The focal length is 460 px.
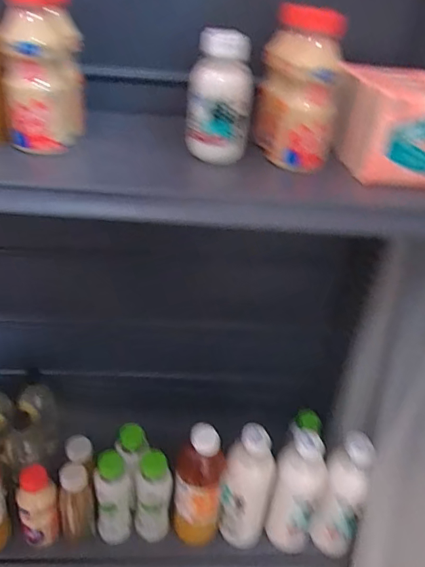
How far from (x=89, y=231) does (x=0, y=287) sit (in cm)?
21.9

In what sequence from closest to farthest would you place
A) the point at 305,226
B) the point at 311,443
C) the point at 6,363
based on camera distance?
the point at 305,226 → the point at 311,443 → the point at 6,363

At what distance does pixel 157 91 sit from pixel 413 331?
20.94 inches

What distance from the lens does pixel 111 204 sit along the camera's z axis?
0.436 meters

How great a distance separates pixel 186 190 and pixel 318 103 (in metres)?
0.168

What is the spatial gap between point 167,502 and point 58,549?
0.689ft

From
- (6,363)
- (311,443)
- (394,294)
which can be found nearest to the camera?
(311,443)

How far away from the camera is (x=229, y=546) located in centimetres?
83.8

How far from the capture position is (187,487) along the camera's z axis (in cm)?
76.1

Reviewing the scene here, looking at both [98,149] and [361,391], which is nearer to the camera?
[98,149]

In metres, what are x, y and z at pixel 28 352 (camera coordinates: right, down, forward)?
(-0.378, 0.141, 0.947)

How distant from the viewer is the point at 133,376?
1.028 metres

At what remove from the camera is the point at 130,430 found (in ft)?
2.684

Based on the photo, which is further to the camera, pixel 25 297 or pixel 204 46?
pixel 25 297

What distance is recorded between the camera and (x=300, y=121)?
0.499 m

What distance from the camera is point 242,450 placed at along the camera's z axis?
2.517 ft

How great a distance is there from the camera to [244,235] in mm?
835

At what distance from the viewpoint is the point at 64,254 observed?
82.6 cm

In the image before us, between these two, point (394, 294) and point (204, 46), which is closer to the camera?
point (204, 46)

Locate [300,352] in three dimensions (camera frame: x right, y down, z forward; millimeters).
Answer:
(182, 142, 963)

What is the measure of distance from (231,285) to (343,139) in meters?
0.440

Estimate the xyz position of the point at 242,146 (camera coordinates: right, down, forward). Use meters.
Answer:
(0.035, -0.158, 0.531)

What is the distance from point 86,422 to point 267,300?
530 mm
